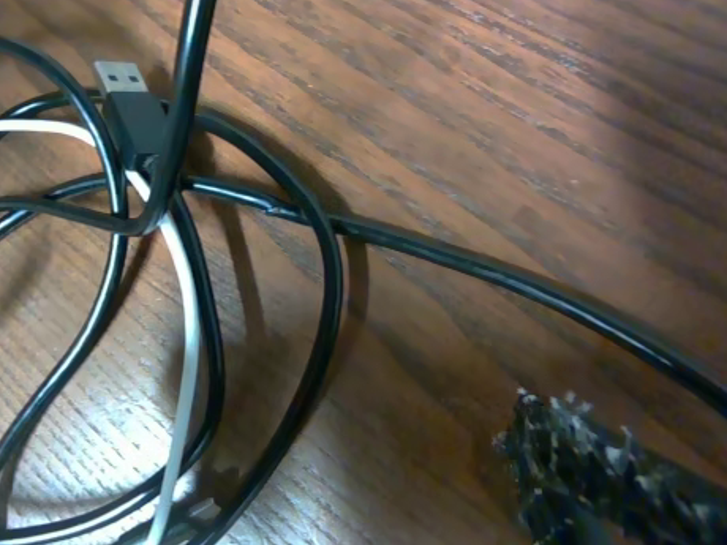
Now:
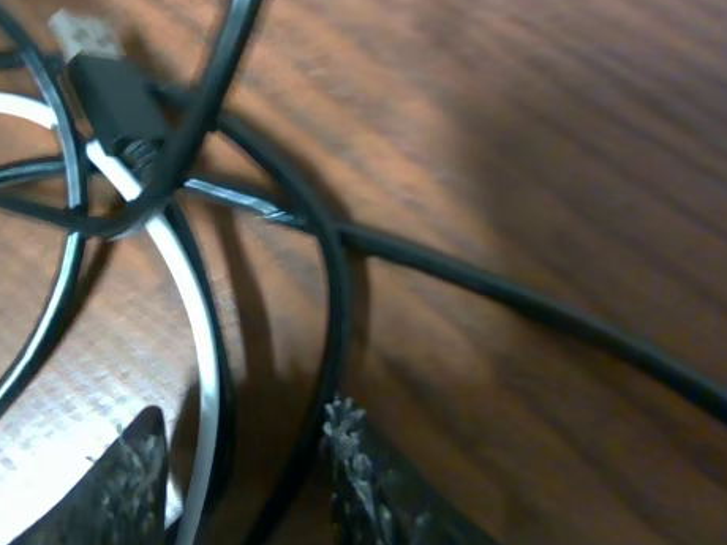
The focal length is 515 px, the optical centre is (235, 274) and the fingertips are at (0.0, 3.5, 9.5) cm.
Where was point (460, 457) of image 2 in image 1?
[433, 402]
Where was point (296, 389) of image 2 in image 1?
[295, 352]
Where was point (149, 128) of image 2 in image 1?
[158, 146]
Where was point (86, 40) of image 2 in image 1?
[120, 78]
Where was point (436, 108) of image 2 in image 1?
[411, 108]
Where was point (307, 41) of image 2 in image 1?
[302, 60]
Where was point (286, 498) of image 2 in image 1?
[289, 438]
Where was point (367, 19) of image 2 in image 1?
[351, 37]
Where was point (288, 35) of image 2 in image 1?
[288, 55]
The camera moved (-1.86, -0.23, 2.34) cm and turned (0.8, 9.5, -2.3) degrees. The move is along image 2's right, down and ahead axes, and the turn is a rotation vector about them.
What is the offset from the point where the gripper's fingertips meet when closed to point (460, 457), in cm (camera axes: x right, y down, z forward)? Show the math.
Match in image 1: (433, 402)
Lens distortion: small
With the camera's turn undone = (433, 402) rotated by (-0.8, -9.5, 2.3) degrees = (335, 409)
Shift in x = 335 − 460 = -125 px
Pixels from centre = 335 − 235 = 100 px
Depth = (focal length × move right − pixels from centre × move ahead) ÷ shift = (515 × (-1.86) − 100 × 2.34) ÷ (-125) = (-957.9 − 234) ÷ (-125) = -1191.9 ÷ (-125) = 9.5 cm
Right of the camera = (x − centre x) × depth ÷ focal length = (460 − 235) × 9.5 ÷ 515 = 4.2 cm
Down from the camera = (y − centre y) × depth ÷ focal length = (457 − 274) × 9.5 ÷ 515 = 3.4 cm
Offset = (right, down, depth) − fingertips = (4.2, 3.4, 9.5) − (0.0, 3.5, 9.5) = (4.2, -0.1, 0.0) cm
Would closing now pinch that exact spot? maybe
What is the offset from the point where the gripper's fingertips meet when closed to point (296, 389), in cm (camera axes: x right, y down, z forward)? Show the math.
Match in image 1: (295, 352)
Lens distortion: small
With the camera's turn undone = (295, 352) rotated by (-0.8, -9.5, 2.3) degrees = (206, 360)
Shift in x = 206 − 296 = -90 px
Pixels from centre = 206 − 235 = -29 px
Depth = (focal length × move right − pixels from centre × move ahead) ÷ shift = (515 × (-1.86) − (-29) × 2.34) ÷ (-90) = (-957.9 − (-67.86)) ÷ (-90) = -890.04 ÷ (-90) = 9.9 cm
Right of the camera = (x − centre x) × depth ÷ focal length = (296 − 235) × 9.9 ÷ 515 = 1.2 cm
Down from the camera = (y − centre y) × depth ÷ focal length = (389 − 274) × 9.9 ÷ 515 = 2.2 cm
Offset = (right, down, depth) − fingertips = (1.2, 2.2, 9.9) − (0.0, 3.5, 9.5) = (1.2, -1.3, 0.4) cm
Would closing now pinch that exact spot? maybe
